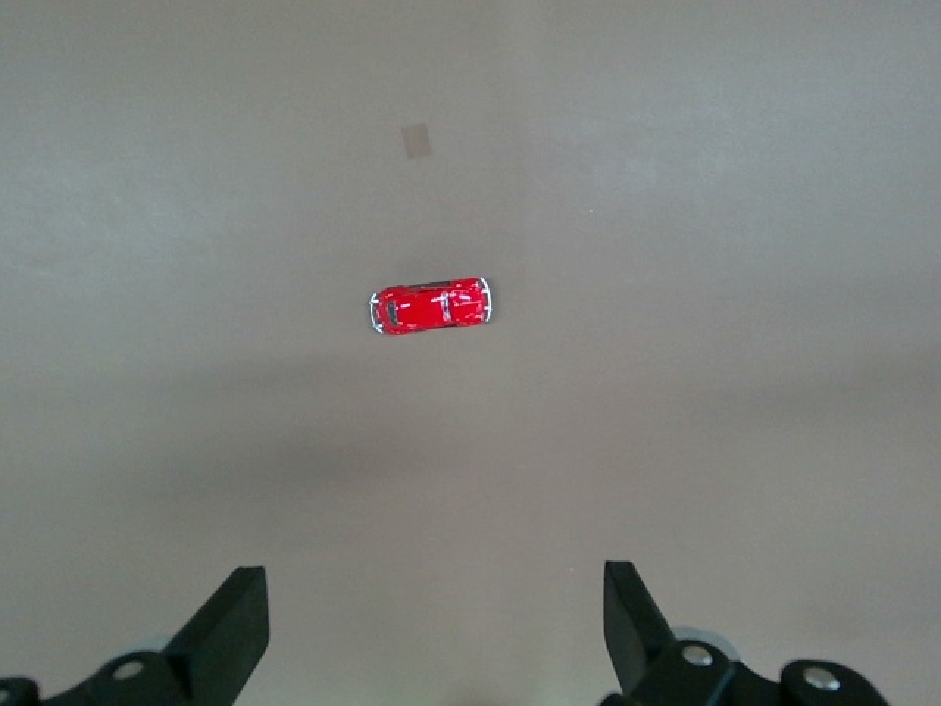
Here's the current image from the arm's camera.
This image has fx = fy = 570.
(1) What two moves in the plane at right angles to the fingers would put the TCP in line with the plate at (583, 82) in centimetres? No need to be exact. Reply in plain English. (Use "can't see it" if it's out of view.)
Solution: can't see it
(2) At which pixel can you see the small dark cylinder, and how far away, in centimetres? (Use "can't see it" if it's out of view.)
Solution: can't see it
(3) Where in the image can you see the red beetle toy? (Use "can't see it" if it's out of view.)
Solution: (430, 308)
